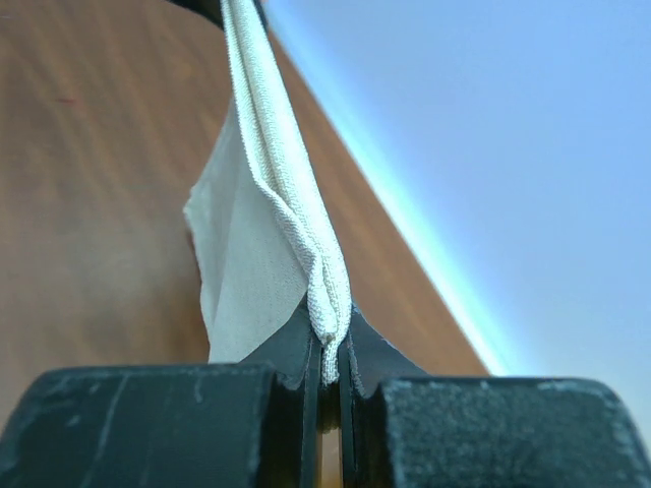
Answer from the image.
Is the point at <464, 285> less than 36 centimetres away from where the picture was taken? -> no
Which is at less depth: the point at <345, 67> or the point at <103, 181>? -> The point at <103, 181>.
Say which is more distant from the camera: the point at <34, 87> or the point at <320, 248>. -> That's the point at <34, 87>.
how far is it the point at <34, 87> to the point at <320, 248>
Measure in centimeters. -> roughly 46.6 centimetres
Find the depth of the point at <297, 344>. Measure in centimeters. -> Approximately 9.3 centimetres.
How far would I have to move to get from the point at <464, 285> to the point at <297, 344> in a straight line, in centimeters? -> It's about 41.4 centimetres.
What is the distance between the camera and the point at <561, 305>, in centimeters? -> 38.0 centimetres from the camera.
